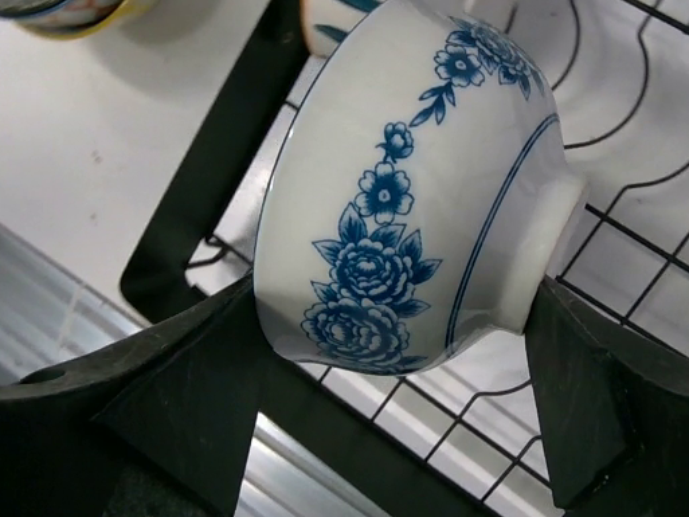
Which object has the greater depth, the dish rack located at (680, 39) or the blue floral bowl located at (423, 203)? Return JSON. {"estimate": "dish rack"}
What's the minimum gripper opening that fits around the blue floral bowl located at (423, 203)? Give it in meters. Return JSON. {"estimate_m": 0.070}
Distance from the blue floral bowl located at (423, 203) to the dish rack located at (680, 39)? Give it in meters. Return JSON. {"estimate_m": 0.195}
